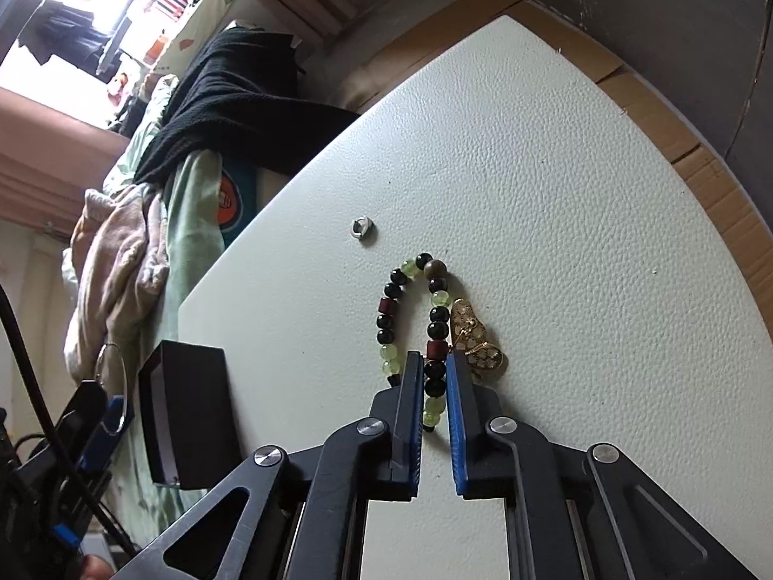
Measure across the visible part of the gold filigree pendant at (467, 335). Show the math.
Actual size ≈ 2.9 cm
Edges: (451, 310), (491, 371)
Size in pixels = √((491 - 451)² + (371 - 310)²) = 73 px
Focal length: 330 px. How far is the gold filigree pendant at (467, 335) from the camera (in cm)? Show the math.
Distance = focal length · actual size / size in pixels = 330 · 2.9 / 73 = 13.1 cm
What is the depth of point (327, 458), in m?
0.06
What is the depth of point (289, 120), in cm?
64.7
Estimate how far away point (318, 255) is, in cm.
19.4
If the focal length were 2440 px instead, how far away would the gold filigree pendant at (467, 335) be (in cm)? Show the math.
Distance = focal length · actual size / size in pixels = 2440 · 2.9 / 73 = 96.9 cm
